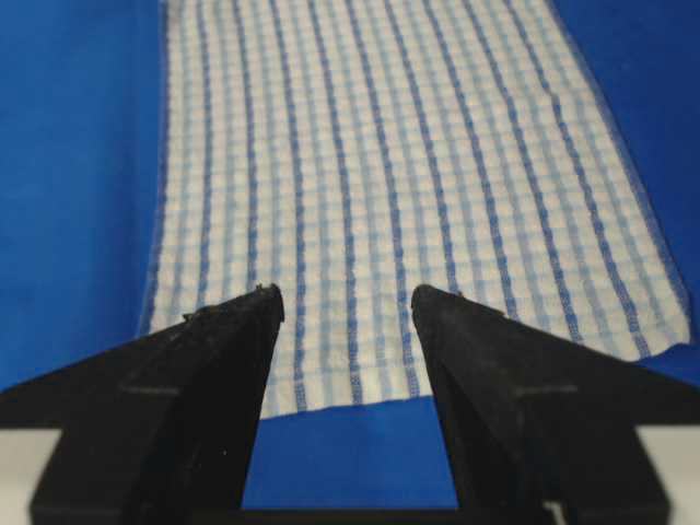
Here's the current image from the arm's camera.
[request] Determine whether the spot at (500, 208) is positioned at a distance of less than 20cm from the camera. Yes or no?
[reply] No
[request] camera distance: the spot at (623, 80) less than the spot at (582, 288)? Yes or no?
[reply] No
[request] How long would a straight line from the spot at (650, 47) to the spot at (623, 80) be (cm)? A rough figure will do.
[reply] 4cm
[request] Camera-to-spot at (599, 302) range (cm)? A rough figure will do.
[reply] 35cm
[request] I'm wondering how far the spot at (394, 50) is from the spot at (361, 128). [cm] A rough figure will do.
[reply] 8cm
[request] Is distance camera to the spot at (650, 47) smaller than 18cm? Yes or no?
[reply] No
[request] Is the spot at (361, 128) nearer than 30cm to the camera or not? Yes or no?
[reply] No
